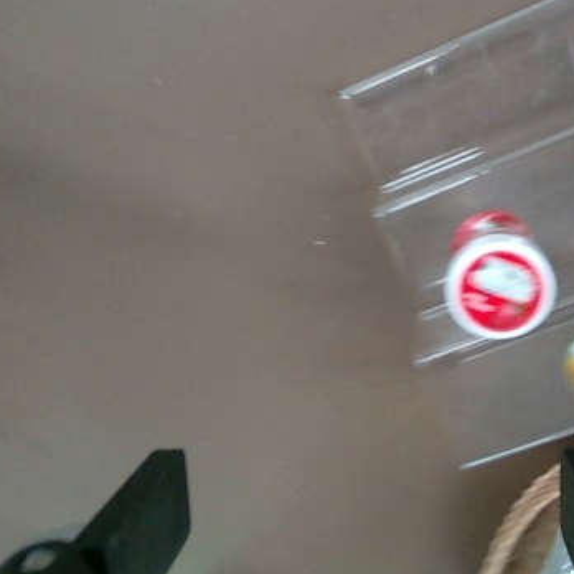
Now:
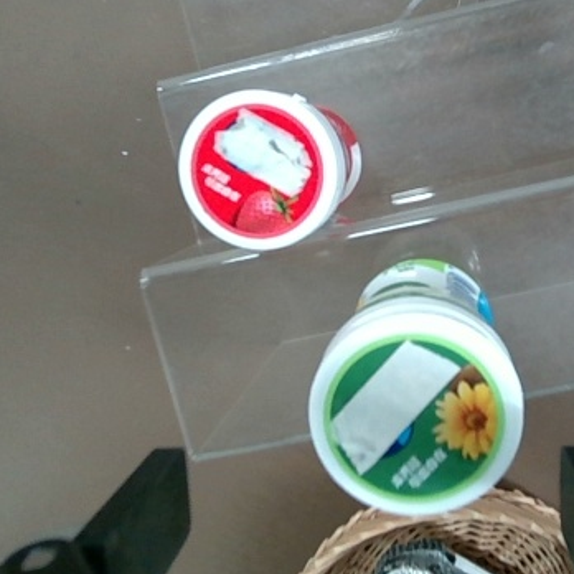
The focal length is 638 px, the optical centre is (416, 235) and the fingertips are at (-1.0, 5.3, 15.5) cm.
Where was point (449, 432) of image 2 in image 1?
out of view
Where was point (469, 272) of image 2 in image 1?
out of view
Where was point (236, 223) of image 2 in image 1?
[494, 325]
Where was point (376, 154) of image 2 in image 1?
[543, 235]
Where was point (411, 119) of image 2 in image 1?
[562, 206]
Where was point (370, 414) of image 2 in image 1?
out of view
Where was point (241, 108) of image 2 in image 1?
[485, 255]
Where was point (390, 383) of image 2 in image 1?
out of view
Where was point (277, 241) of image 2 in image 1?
[521, 331]
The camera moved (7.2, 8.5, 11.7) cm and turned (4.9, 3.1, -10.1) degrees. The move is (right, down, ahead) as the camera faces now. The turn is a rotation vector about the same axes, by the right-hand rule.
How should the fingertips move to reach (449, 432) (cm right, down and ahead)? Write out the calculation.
In image 1: out of view, so can't triangulate
Depth ≈ 15.8 cm
Right of the camera = (x − centre x) × depth ÷ focal length = (449 − 416) × 15.8 ÷ 638 = 0.8 cm
Down from the camera = (y − centre y) × depth ÷ focal length = (432 − 235) × 15.8 ÷ 638 = 4.9 cm
Offset = (right, down, depth) − fingertips = (0.8, 4.9, 15.8) − (-1.0, 5.3, 15.5) = (1.8, -0.4, 0.3) cm
Between the fingers? yes
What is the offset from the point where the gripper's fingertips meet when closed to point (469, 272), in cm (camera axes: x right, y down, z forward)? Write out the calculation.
In image 1: out of view, so can't triangulate
Depth ≈ 24.1 cm
Right of the camera = (x − centre x) × depth ÷ focal length = (469 − 416) × 24.1 ÷ 638 = 2.0 cm
Down from the camera = (y − centre y) × depth ÷ focal length = (272 − 235) × 24.1 ÷ 638 = 1.4 cm
Offset = (right, down, depth) − fingertips = (2.0, 1.4, 24.1) − (-1.0, 5.3, 15.5) = (3.0, -3.9, 8.6) cm
Between the fingers? no
